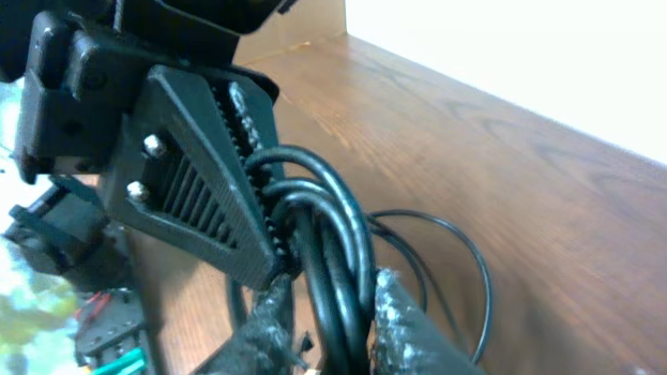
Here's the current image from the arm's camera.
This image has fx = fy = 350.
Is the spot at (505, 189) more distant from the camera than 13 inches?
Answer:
Yep.
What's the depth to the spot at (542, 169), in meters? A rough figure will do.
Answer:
0.54 meters.
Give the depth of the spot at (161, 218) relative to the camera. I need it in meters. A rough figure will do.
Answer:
0.13 meters.
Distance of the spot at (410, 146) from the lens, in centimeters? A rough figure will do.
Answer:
62 centimeters.
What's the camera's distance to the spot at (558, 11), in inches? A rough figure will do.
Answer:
22 inches.
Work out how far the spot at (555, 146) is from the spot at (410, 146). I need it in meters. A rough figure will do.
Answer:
0.24 meters.
